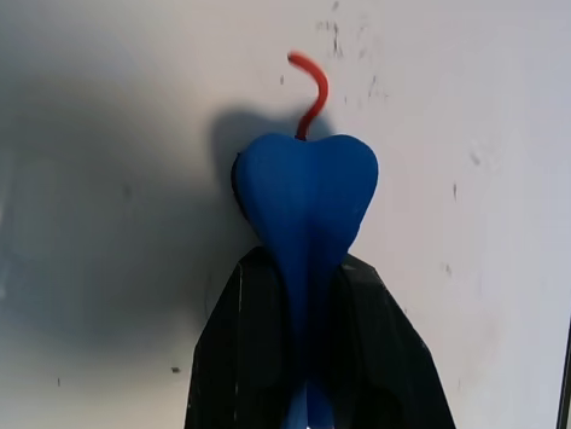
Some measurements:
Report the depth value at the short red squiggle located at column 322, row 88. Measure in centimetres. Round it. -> around 13 centimetres
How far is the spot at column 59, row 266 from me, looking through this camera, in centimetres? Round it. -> around 11 centimetres
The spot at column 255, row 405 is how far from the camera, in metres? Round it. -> around 0.07 metres
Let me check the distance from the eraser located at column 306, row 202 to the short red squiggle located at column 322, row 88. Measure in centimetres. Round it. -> around 4 centimetres
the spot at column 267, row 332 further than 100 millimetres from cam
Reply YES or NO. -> NO
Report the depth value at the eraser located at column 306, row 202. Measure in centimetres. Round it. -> around 11 centimetres
